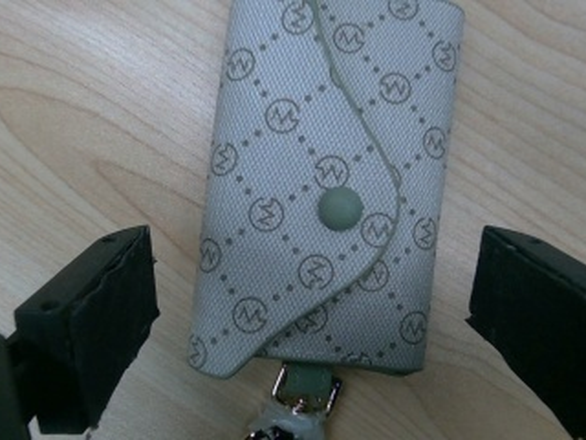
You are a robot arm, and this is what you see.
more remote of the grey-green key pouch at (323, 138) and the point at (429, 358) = the point at (429, 358)
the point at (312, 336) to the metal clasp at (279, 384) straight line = 3 centimetres
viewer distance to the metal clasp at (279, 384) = 11 centimetres
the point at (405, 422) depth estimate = 12 centimetres
